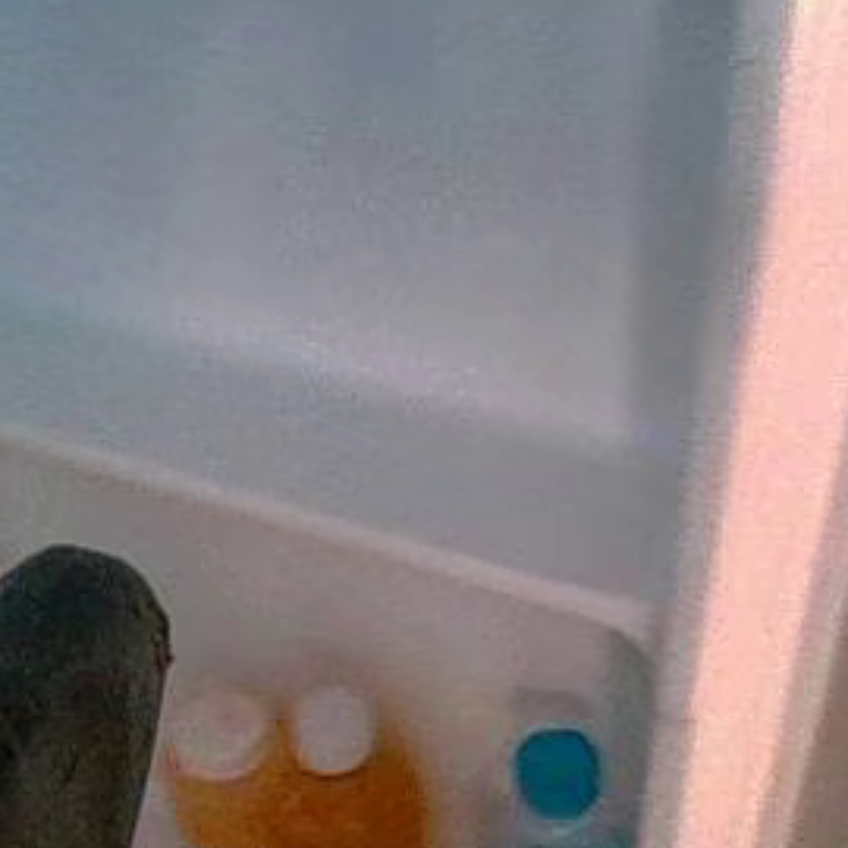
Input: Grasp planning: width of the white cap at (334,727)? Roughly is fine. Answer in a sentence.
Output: In reality, the white cap at (334,727) is 32 mm wide.
